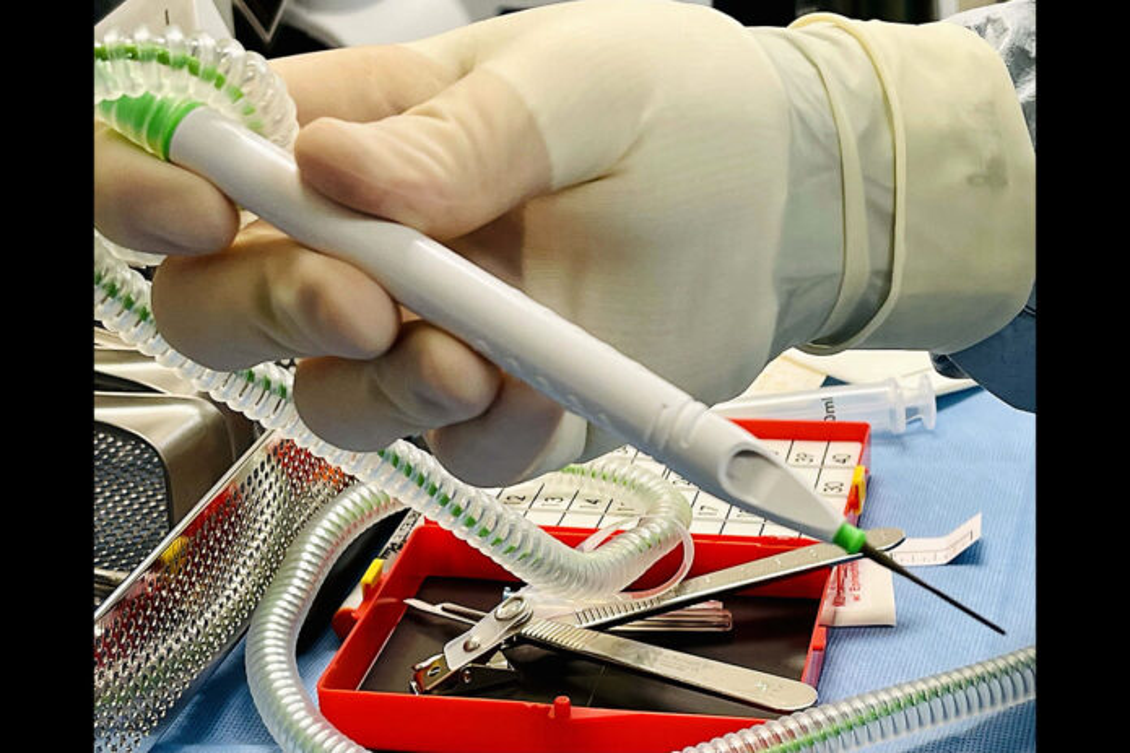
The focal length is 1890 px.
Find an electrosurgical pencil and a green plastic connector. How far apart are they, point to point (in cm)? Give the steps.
Electrosurgical pencil: at (496, 324), depth ≈ 38.8 cm
Green plastic connector: at (147, 119), depth ≈ 39.7 cm
Offset across the image ≈ 8.6 cm
Depth offset = 39.7 - 38.8 = 0.9 cm
Straight-line distance = √(offset across the image² + depth offset²) = √(8.6² + 0.9²) = 8.6 cm
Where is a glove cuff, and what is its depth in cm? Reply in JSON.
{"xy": [930, 182], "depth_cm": 51.8}
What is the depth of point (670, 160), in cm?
46.0
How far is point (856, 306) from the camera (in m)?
0.525
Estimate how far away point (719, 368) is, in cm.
49.4
